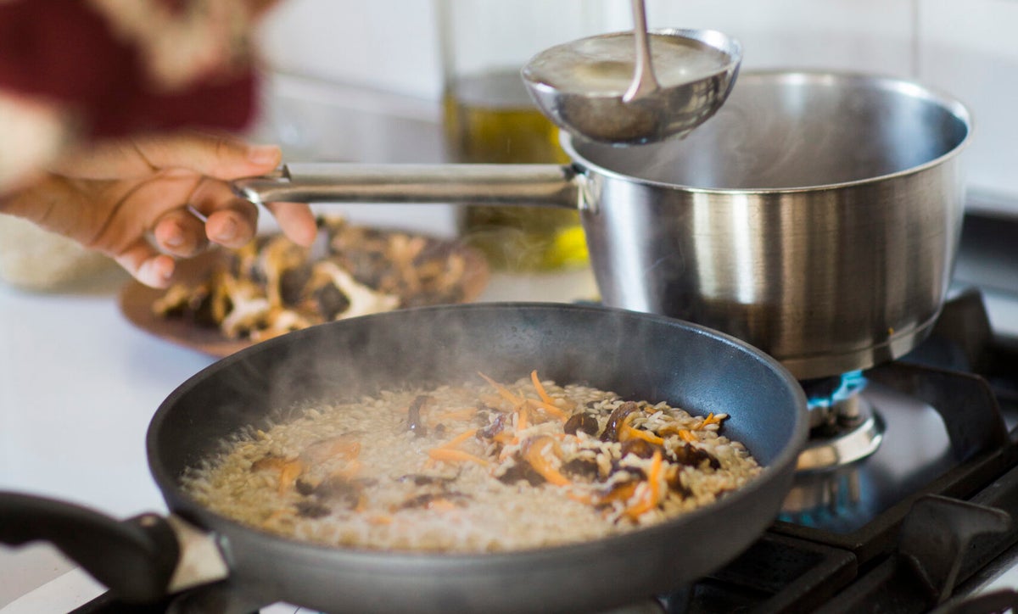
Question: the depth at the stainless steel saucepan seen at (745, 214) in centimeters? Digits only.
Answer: 79.5

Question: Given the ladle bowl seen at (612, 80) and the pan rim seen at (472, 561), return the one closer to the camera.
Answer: pan rim

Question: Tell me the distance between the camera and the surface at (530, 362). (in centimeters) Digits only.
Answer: 86.6

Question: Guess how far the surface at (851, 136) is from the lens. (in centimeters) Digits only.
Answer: 93.4

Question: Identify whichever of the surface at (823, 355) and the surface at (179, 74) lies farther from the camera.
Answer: surface at (823, 355)

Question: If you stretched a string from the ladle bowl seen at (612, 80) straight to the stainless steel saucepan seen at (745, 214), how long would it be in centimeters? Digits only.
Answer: 8.8

